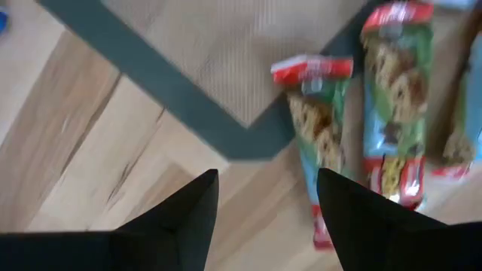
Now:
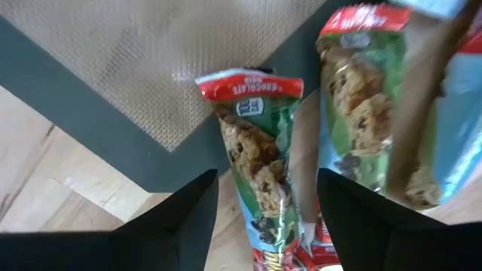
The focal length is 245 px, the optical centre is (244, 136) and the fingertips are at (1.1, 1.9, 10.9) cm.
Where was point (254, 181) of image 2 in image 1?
[316, 142]
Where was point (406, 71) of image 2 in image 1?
[435, 52]
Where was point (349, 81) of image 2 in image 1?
[387, 62]
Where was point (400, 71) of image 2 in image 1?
[429, 51]
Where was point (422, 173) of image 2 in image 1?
[457, 136]
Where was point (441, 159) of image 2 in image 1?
[473, 120]
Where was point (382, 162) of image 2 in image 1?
[420, 124]
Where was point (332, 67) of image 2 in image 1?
[373, 53]
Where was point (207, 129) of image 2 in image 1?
[276, 107]
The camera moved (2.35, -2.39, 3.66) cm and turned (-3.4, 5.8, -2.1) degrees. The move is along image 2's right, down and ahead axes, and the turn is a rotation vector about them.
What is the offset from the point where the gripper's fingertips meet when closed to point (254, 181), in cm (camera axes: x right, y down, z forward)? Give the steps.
Match in image 1: (316, 142)
Lens distortion: small
Corrected for the turn = (316, 142) rotated by (3.4, -5.8, 2.1) degrees = (290, 130)
Disparity in y = 130 - 181 = -51 px
Pixels from centre = 130 - 136 = -6 px
Depth = (focal length * move down - pixels from centre * move ahead) / disparity = (245 * (-2.39) - (-6) * 3.66) / (-51) = (-585.55 - (-21.96)) / (-51) = -563.59 / (-51) = 11.1 cm
Right of the camera = (x - centre x) * depth / focal length = (254 - 244) * 11.1 / 245 = 0.5 cm
Down from the camera = (y - centre y) * depth / focal length = (181 - 136) * 11.1 / 245 = 2.0 cm
From the fingertips = (right, down, depth) - fingertips = (0.5, 2.0, 11.1) - (1.1, 1.9, 10.9) = (-0.6, 0.1, 0.2) cm
Is that point where the fingertips would close? yes
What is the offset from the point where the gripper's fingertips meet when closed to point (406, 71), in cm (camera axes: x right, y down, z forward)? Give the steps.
Match in image 1: (435, 52)
Lens distortion: small
Corrected for the turn = (435, 52) rotated by (3.4, -5.8, 2.1) degrees = (404, 48)
Disparity in y = 48 - 71 = -23 px
Pixels from centre = 48 - 136 = -88 px
Depth = (focal length * move down - pixels from centre * move ahead) / disparity = (245 * (-2.39) - (-88) * 3.66) / (-23) = (-585.55 - (-322.08)) / (-23) = -263.47 / (-23) = 11.5 cm
Right of the camera = (x - centre x) * depth / focal length = (406 - 244) * 11.5 / 245 = 7.6 cm
Down from the camera = (y - centre y) * depth / focal length = (71 - 136) * 11.5 / 245 = -3.1 cm
From the fingertips = (right, down, depth) - fingertips = (7.6, -3.1, 11.5) - (1.1, 1.9, 10.9) = (6.5, -5.0, 0.6) cm
Is that point where the fingertips would close? no
